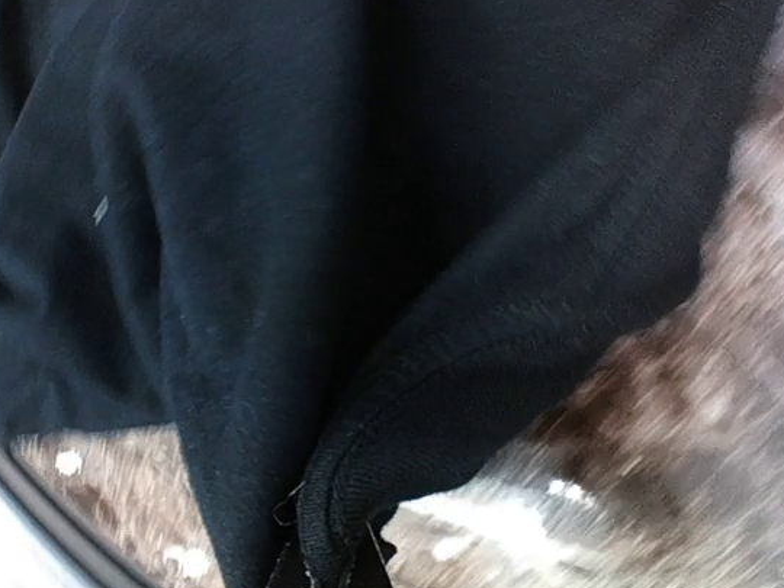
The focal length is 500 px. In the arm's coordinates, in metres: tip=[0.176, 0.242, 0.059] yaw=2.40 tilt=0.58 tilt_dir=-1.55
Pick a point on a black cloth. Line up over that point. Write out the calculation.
Black cloth: pixel (317, 195)
Where the gripper would land: (402, 442)
Offset right in the image ≈ -0.021 m
Offset up in the image ≈ 0.072 m
Image right, in the arm's axes = (cos(yaw), sin(yaw)) = (cos(2.40), sin(2.40)) = (-0.737, 0.675)
Image up, in the arm's axes = (-sin(yaw), cos(yaw)) = (-0.675, -0.737)
Move = offset right × image right + offset up × image up = -0.021 × (-0.737, 0.675) + 0.072 × (-0.675, -0.737) = (-0.033, -0.067) m
Goal = tip + move = (0.176, 0.242) + (-0.033, -0.067) = (0.143, 0.175) m
Length of the move = √((-0.033)² + (-0.067)²) = 0.075 m
Lined up before the move (within 0.02 m)? 0.075 ≥ 0.02, so no
